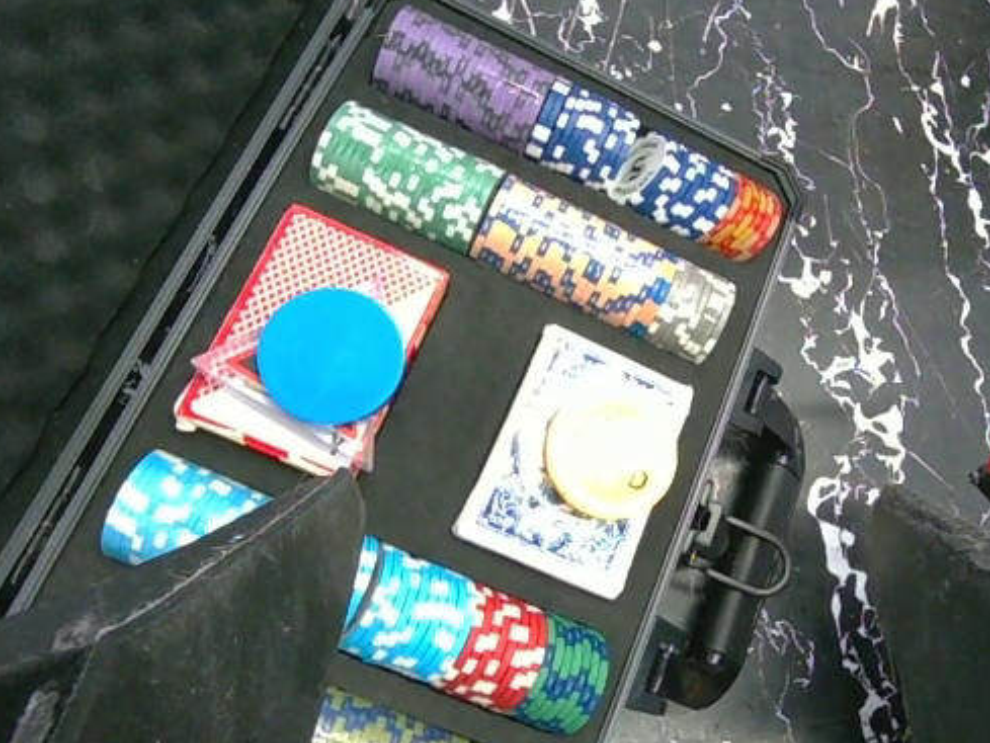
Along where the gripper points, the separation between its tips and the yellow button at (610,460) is 10.7 centimetres.
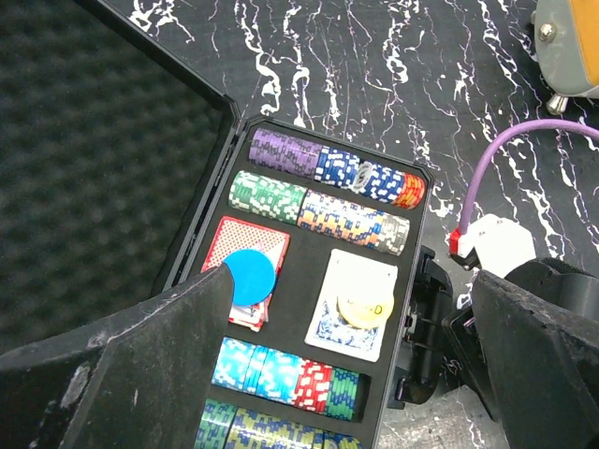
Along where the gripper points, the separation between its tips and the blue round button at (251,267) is 11.6 centimetres.
